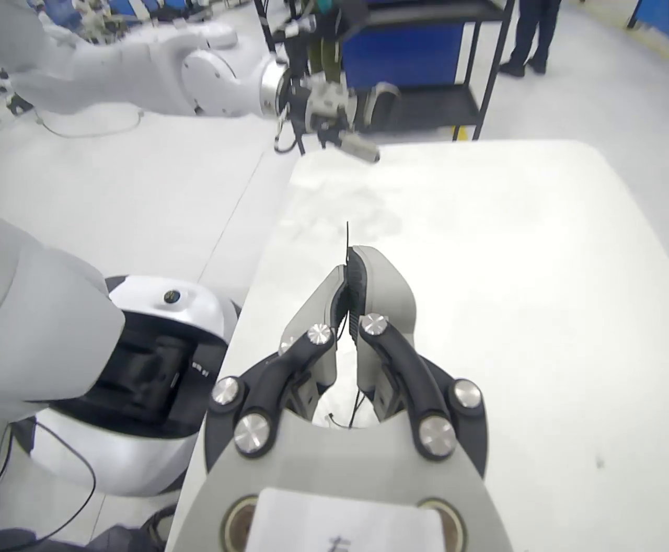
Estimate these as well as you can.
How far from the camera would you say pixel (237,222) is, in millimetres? About 1447 mm
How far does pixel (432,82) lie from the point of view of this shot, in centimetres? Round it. About 129 cm
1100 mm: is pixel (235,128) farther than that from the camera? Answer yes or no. Yes
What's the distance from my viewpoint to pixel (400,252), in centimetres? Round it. About 38 cm
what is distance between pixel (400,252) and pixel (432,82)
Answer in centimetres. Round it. About 135 cm
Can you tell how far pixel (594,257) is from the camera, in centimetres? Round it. About 32 cm
